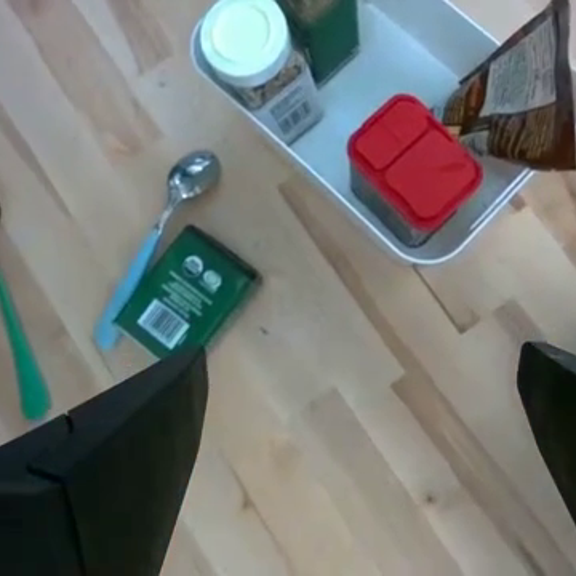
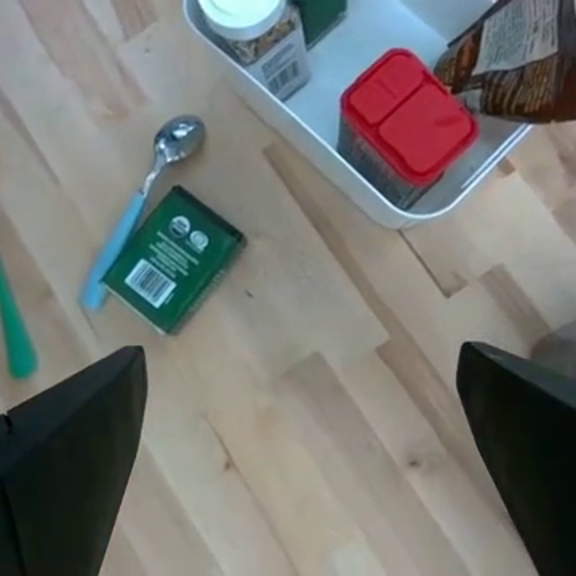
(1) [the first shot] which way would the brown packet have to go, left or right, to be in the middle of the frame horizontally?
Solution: left
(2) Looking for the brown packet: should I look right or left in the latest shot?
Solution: right
